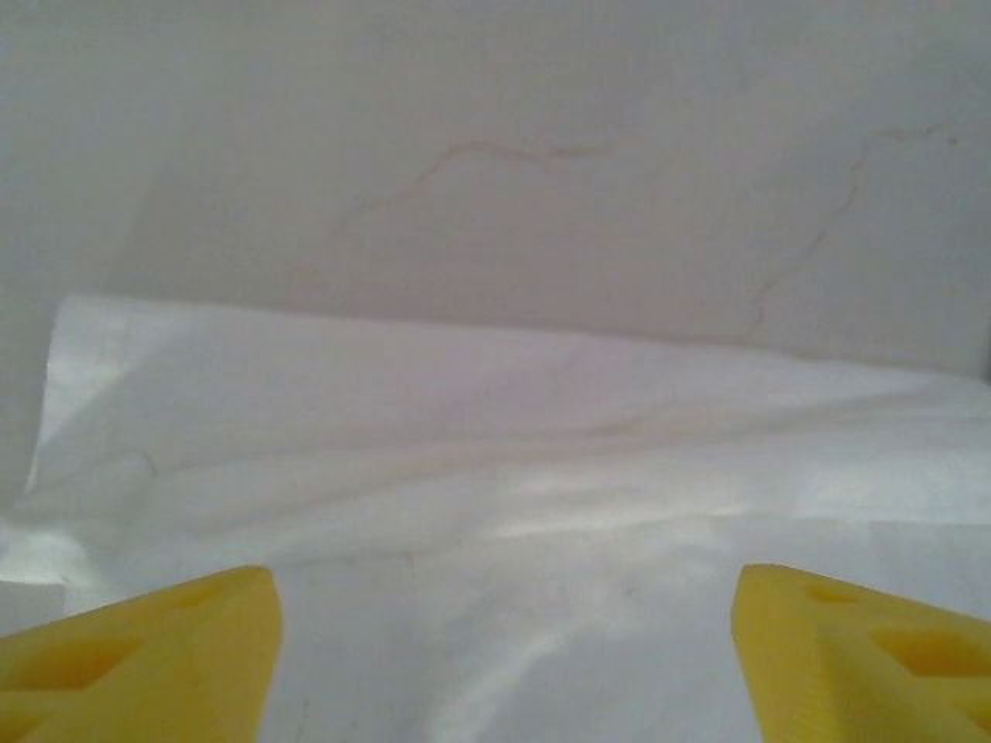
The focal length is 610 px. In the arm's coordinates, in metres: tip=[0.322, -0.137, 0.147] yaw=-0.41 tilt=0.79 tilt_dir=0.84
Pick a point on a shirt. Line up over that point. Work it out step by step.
Shirt: at (496, 466)
Spot straight below the gripper: (396, 575)
Error right in the image ≈ 0.036 m
Error up in the image ≈ 0.038 m
Image right, in the arm's axes = (cos(yaw), sin(yaw)) = (cos(-0.41), sin(-0.41)) = (0.917, -0.399)
Image up, in the arm's axes = (-sin(yaw), cos(yaw)) = (0.399, 0.917)
Move = error right · image right + error up · image up = 0.036 · (0.917, -0.399) + 0.038 · (0.399, 0.917) = (0.048, 0.020) m
Target = tip + move = (0.322, -0.137) + (0.048, 0.020) = (0.370, -0.117) m
Distance to move = √(0.048² + 0.020²) = 0.052 m
Lined up to begin with (within 0.02 m)? 0.052 ≥ 0.02, so no
